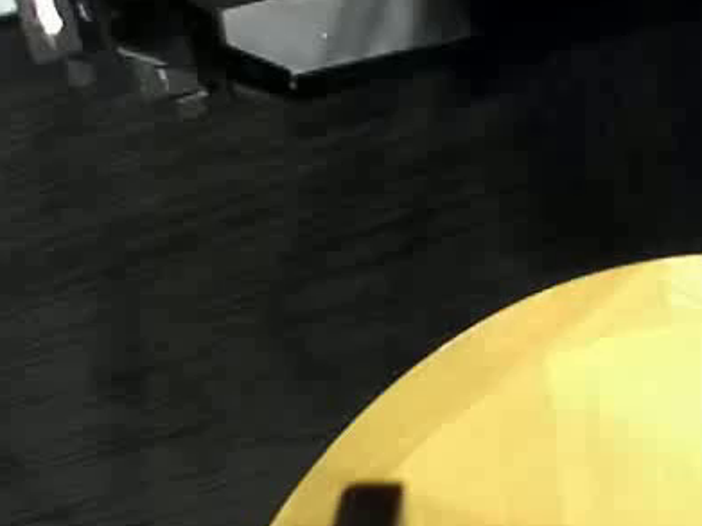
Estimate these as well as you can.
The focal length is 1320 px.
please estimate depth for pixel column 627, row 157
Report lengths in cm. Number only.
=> 111.6
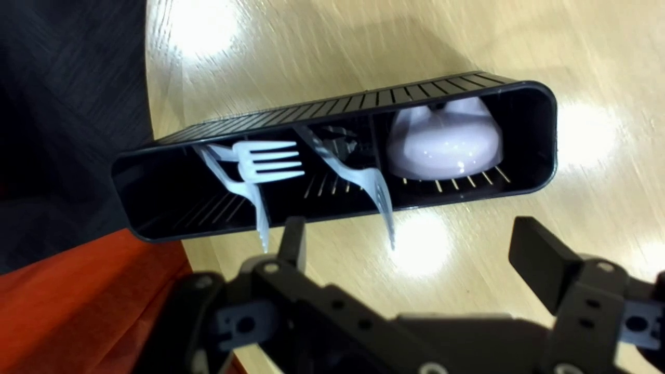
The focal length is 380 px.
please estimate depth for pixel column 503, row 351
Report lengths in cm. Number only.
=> 8.5
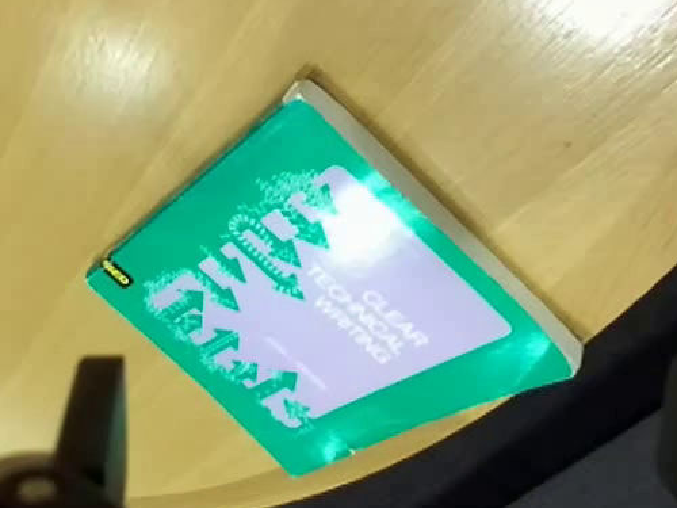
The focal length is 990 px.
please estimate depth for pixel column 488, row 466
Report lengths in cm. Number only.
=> 141.0
